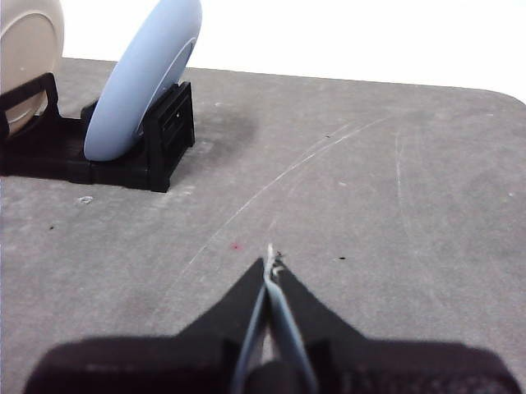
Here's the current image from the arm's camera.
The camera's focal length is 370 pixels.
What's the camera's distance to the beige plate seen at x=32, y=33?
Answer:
The photo places the beige plate seen at x=32, y=33 at a depth of 36.0 centimetres.
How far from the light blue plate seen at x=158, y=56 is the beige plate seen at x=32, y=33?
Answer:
distance from the beige plate seen at x=32, y=33 to the light blue plate seen at x=158, y=56 is roughly 16.6 centimetres
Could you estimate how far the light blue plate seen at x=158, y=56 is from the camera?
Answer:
The range from the camera to the light blue plate seen at x=158, y=56 is 29.2 centimetres.
